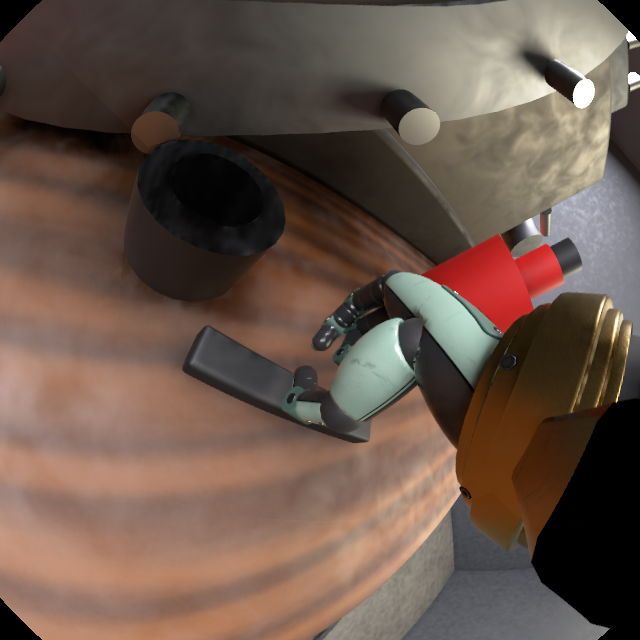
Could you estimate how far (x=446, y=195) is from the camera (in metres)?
0.36

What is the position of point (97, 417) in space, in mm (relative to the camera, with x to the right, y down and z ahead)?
(-104, 46, 81)

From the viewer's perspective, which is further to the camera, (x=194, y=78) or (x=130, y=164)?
(x=130, y=164)

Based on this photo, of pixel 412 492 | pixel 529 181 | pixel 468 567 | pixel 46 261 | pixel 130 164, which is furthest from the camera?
pixel 468 567

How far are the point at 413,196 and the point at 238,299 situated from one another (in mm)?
322

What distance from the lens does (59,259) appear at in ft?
0.28

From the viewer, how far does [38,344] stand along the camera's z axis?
6.8cm

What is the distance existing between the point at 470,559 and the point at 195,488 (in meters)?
3.13

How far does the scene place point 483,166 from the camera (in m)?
0.29

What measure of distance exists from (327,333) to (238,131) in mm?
154

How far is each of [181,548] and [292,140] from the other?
1.161ft

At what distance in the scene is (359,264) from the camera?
30.0 cm

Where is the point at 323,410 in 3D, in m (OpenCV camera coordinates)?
(0.001, 0.034, 0.093)

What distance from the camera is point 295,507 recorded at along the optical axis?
5.17 inches

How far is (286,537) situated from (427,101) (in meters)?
0.31

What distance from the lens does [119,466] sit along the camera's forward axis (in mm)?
79

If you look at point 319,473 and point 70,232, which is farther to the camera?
point 319,473

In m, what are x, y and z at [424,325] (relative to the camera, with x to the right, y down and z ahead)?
(0.031, 0.002, 0.073)

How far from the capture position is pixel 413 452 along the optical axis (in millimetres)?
238

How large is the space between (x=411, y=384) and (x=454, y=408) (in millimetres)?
23

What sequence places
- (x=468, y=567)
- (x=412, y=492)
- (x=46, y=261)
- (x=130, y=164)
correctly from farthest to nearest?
(x=468, y=567) → (x=412, y=492) → (x=130, y=164) → (x=46, y=261)

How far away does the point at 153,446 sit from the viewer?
0.314 feet

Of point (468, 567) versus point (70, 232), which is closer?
point (70, 232)
